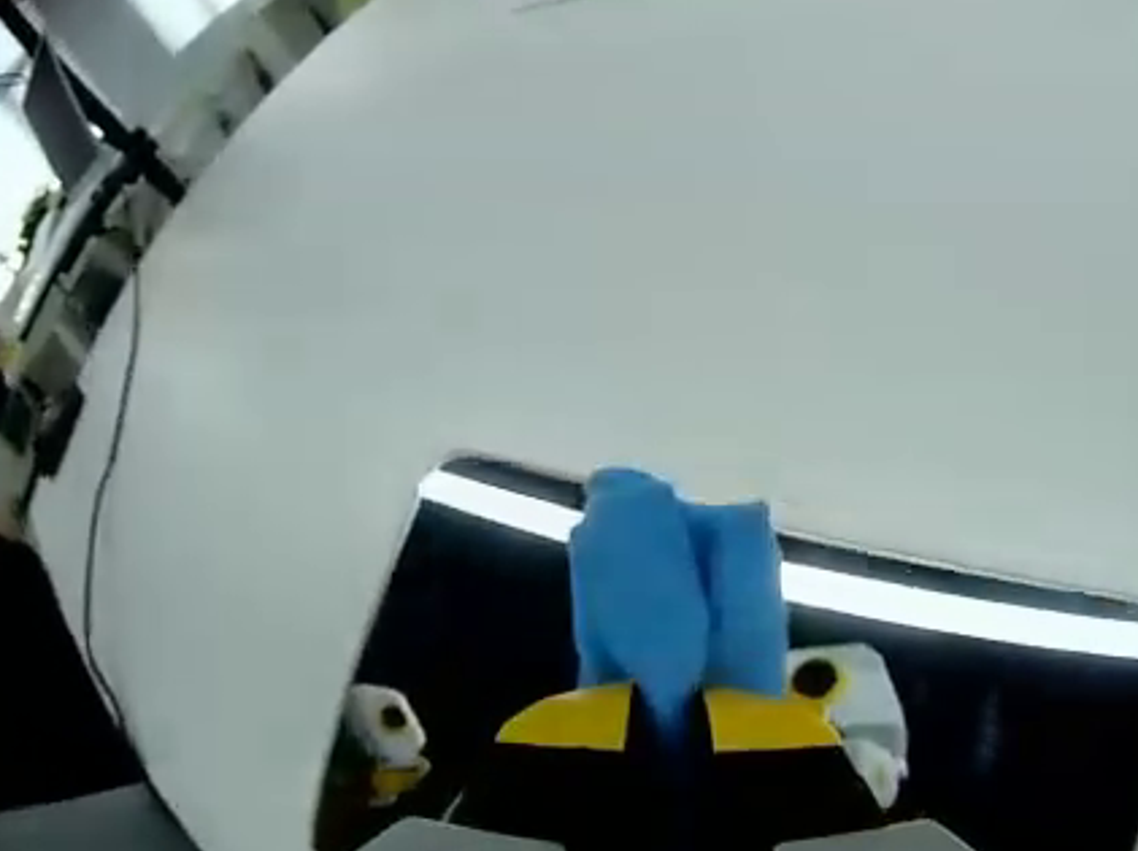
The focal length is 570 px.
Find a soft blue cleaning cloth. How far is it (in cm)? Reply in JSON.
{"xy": [677, 592], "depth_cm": 10.8}
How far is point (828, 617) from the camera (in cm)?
12.6
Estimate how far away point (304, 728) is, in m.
0.156
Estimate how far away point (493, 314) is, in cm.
20.7
